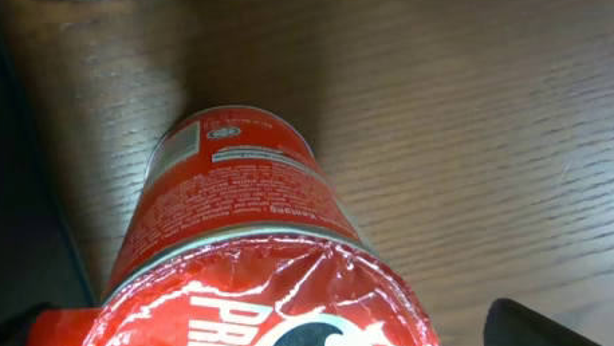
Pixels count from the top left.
What's the distance to point x=599, y=334 from the camera position? [meters] Answer: It's 0.246 m away.
What's the distance to point x=199, y=341 from the camera position? [meters] Answer: It's 0.076 m away.
What's the distance to point x=385, y=259 from the camera position? [meters] Answer: It's 0.200 m away.
What's the distance to point x=335, y=310 from the camera position? [meters] Answer: It's 0.081 m away.
What's the distance to point x=232, y=39 from the camera position? [meters] Answer: It's 0.154 m away.
What's the distance to point x=488, y=107 from the camera position? [meters] Answer: It's 0.185 m away.
What is the Euclidean distance between point x=232, y=39 and point x=385, y=259? [meters] Answer: Best guess: 0.116 m.
How far is point x=499, y=149 away from point x=335, y=310? [meters] Answer: It comes to 0.140 m.
